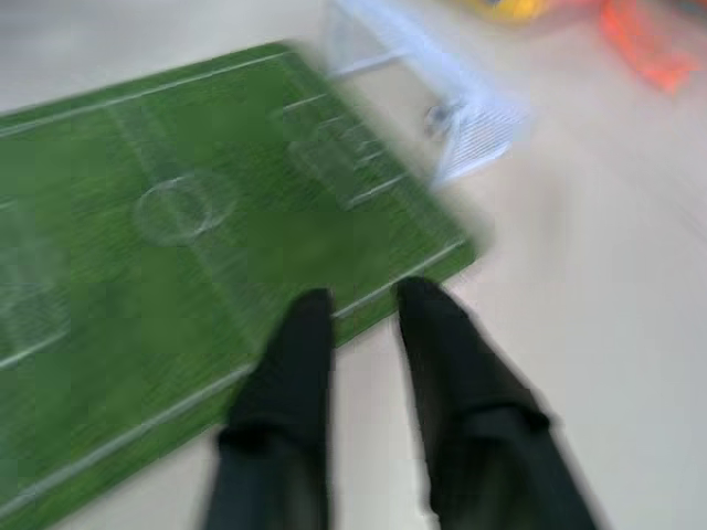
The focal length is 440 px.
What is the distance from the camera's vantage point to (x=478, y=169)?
236 millimetres

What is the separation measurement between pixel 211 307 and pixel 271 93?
0.470ft

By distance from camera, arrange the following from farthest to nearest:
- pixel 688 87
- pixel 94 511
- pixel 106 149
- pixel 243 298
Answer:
1. pixel 688 87
2. pixel 106 149
3. pixel 243 298
4. pixel 94 511

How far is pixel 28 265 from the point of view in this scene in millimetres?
189

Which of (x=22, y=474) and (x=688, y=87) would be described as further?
(x=688, y=87)

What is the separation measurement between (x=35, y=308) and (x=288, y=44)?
0.709 ft

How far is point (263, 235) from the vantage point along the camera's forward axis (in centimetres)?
20.2

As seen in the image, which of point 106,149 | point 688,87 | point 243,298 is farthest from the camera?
point 688,87

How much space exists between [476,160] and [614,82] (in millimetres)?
163

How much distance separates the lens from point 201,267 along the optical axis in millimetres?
192

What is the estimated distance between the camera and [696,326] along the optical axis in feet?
0.670

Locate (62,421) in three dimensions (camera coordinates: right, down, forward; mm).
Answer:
(-102, 56, 155)

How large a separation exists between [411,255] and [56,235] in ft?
0.535

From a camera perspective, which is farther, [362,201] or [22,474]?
[362,201]

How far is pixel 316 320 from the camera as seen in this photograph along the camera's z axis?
8.1 centimetres

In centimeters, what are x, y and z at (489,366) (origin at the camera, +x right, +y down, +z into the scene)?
(2.2, 1.6, 6.7)

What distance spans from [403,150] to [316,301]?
0.173 metres

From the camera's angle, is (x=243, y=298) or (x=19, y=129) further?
(x=19, y=129)

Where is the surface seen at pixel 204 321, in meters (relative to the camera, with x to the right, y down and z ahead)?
(-0.058, 0.023, 0.178)

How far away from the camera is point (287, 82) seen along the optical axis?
26.5 centimetres

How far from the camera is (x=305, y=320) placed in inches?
3.18

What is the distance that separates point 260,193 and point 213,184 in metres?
0.025

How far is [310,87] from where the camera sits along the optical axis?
26.4cm
